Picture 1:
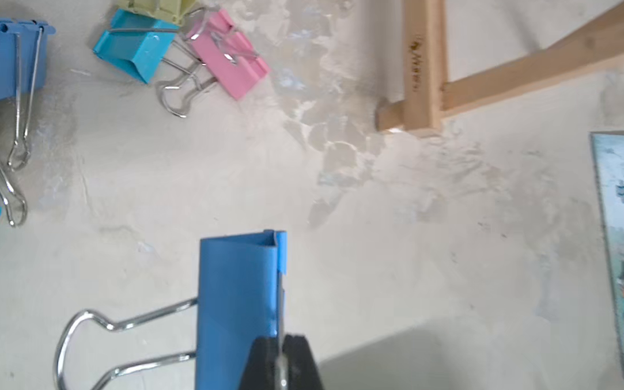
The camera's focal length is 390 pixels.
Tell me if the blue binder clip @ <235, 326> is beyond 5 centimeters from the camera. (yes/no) Yes.
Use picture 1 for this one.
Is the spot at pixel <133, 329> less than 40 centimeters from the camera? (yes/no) Yes.
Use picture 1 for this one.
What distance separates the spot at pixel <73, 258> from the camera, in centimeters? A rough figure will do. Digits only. 20
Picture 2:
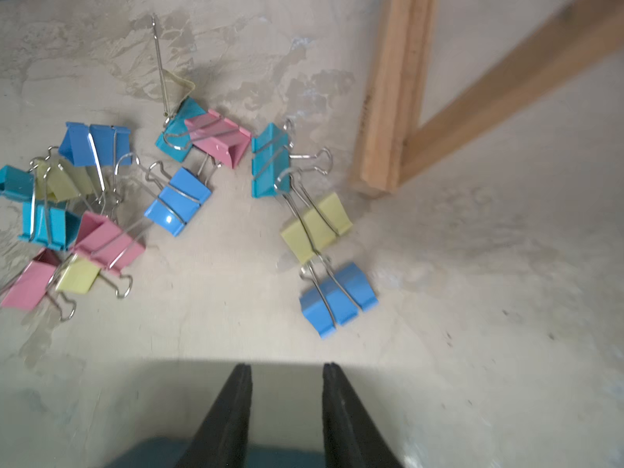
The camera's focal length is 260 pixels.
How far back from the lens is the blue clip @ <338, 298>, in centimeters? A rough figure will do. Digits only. 20
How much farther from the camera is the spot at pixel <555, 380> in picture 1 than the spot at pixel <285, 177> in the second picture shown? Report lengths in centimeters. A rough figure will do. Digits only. 16
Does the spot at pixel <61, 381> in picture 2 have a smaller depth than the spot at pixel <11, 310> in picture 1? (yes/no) No.
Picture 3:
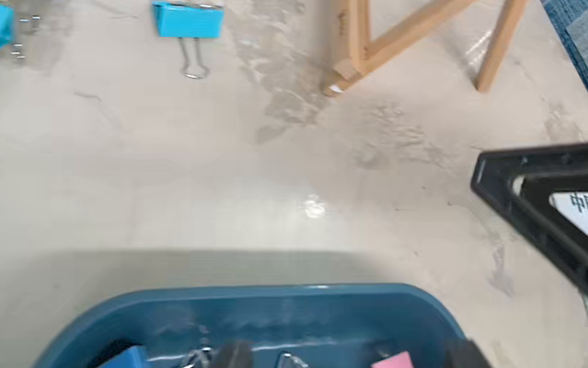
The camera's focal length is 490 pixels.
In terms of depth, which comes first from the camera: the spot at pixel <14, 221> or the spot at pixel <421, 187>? spot at pixel <14, 221>
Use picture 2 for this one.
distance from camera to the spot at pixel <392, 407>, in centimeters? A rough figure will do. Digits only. 20
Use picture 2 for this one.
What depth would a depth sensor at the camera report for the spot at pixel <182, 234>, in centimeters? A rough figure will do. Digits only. 23
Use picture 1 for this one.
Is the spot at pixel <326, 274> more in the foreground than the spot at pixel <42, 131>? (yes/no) No.
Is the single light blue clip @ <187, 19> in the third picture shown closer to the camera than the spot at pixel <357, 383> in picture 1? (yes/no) No.
